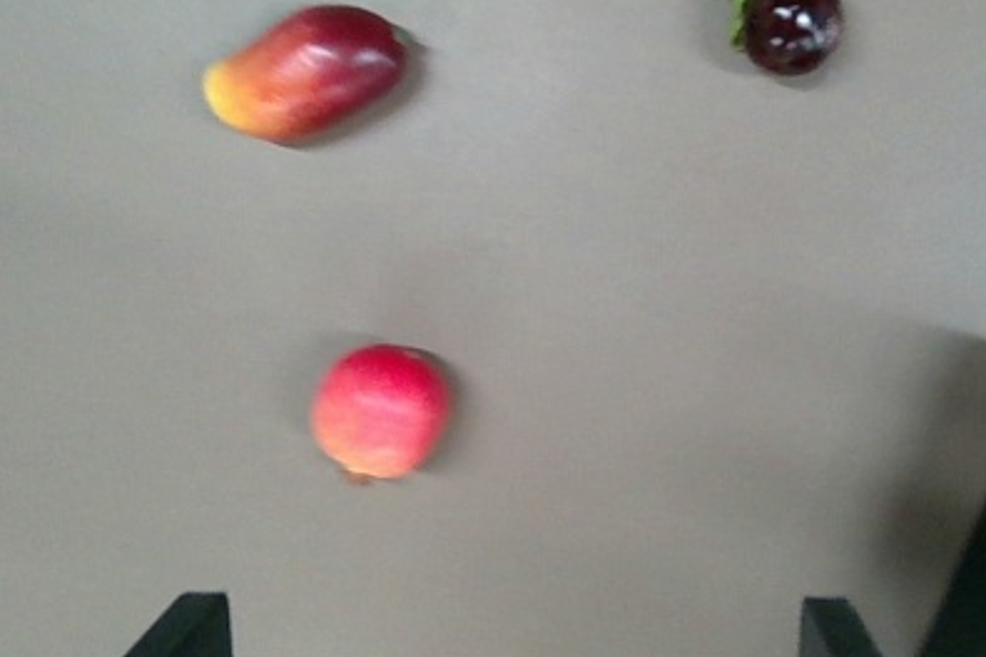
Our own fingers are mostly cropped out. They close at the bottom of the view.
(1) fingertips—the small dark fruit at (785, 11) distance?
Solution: ~44.0 centimeters.
